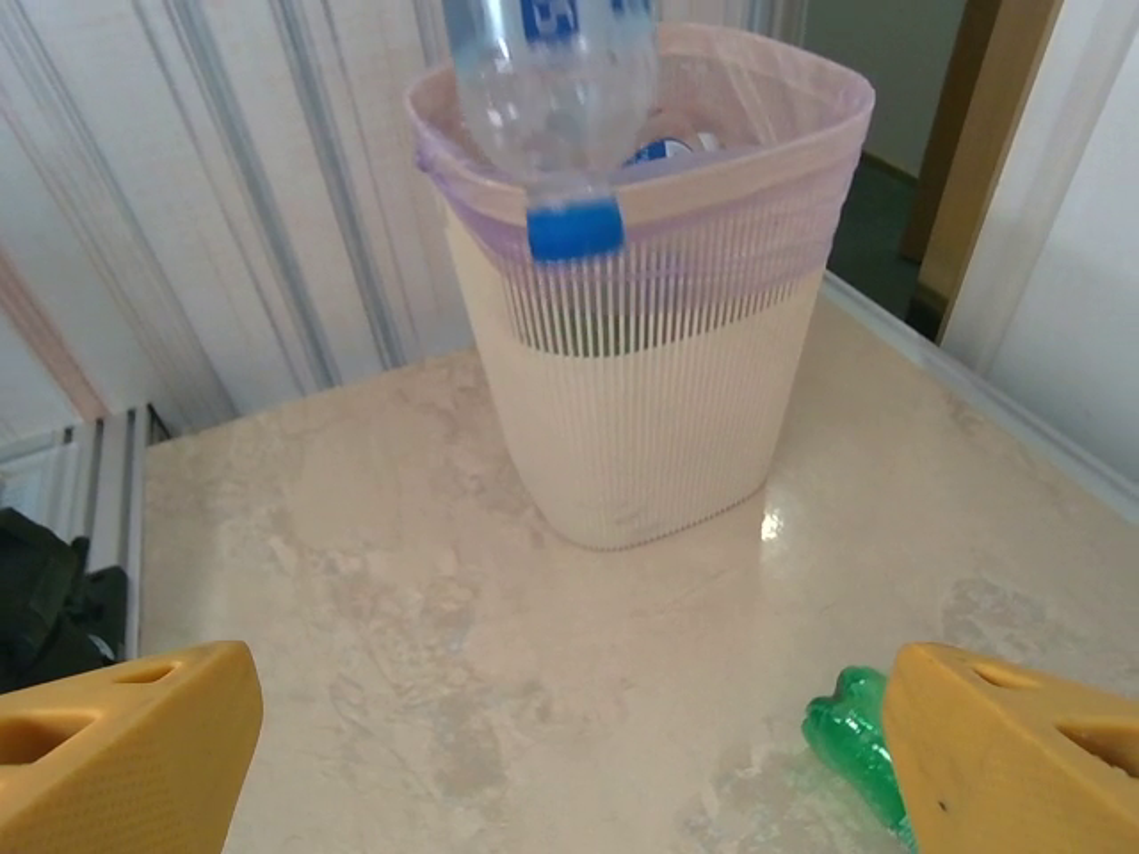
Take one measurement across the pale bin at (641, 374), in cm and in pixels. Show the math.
Actual size ≈ 22.5 cm
Edges: (472, 323), (830, 243)
Apparent size = sqrt((830 - 472)^2 + (323 - 243)^2) = 367 px
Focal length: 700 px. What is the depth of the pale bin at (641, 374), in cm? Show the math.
Depth = focal length * actual size / apparent size = 700 * 22.5 / 367 = 42.9 cm
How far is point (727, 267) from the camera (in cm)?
37.1
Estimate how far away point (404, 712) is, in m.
0.459
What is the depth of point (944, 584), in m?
0.495
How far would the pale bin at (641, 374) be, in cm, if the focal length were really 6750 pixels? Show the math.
Depth = focal length * actual size / apparent size = 6750 * 22.5 / 367 = 413.8 cm
